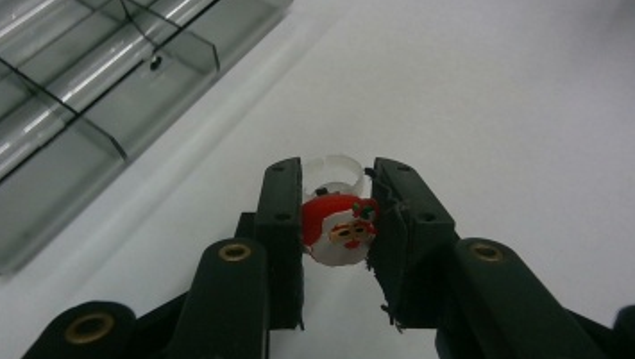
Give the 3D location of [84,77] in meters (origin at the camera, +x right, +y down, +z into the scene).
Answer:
(-0.115, -0.050, 0.186)

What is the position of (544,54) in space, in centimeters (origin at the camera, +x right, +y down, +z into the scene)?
(12.0, -6.6, 20.9)

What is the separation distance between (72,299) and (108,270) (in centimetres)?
1.6

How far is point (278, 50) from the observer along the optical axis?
0.665 ft

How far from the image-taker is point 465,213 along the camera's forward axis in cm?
16.6

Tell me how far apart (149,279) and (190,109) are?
8.1cm

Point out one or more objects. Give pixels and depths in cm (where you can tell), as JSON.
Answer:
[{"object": "small Santa-face ring", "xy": [337, 227]}, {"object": "box", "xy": [56, 109], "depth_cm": 17.5}]

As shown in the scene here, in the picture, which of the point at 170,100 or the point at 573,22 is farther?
the point at 573,22

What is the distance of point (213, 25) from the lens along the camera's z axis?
0.522 ft

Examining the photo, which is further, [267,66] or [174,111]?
[267,66]

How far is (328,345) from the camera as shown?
0.460 ft

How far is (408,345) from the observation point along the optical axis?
0.142 metres

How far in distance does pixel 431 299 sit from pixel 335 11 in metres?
0.188

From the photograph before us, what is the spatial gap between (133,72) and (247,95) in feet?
0.203

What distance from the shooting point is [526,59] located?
0.678 ft

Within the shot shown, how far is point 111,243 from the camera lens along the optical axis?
153mm

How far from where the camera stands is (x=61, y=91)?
0.593 feet

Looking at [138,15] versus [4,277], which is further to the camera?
[138,15]
